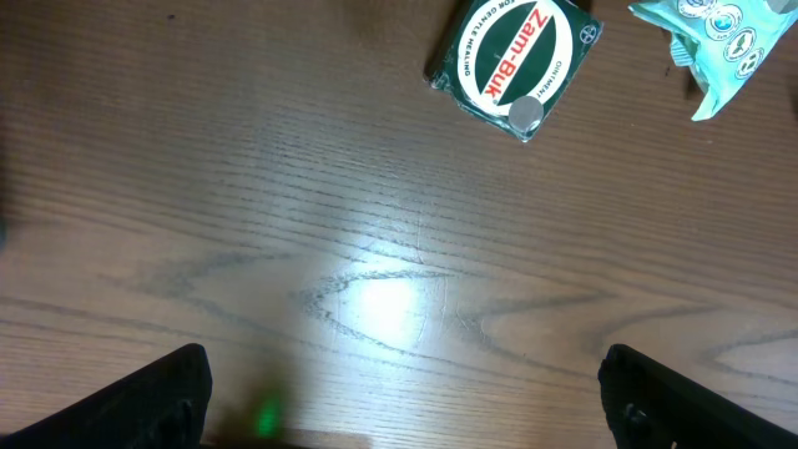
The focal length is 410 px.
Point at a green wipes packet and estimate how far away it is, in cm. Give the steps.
Location: (519, 43)
Endpoints: (458, 20), (565, 86)
Span in the image = √((565 - 458)² + (86 - 20)²) = 126 px
Physical span ≈ 5.8 cm
Distance = focal length · physical span / span in the image = 410 · 5.8 / 126 = 18.9 cm
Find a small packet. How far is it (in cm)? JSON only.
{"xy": [727, 31], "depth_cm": 17.3}
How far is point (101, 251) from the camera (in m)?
0.250
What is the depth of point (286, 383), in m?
0.302
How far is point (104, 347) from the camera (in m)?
0.281
